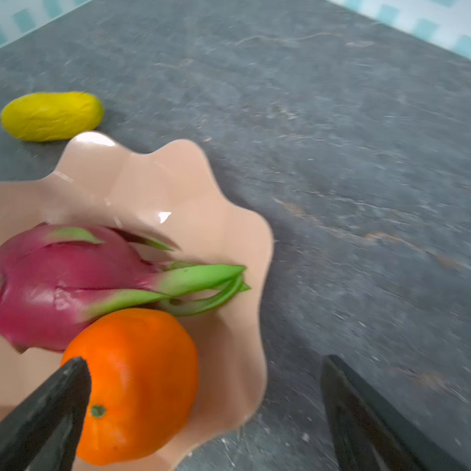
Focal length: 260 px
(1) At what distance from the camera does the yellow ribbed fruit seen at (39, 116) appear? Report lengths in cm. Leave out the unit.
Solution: 30.1
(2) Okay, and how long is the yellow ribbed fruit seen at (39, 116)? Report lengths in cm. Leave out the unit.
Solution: 11.8
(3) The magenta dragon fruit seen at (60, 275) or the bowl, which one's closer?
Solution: magenta dragon fruit
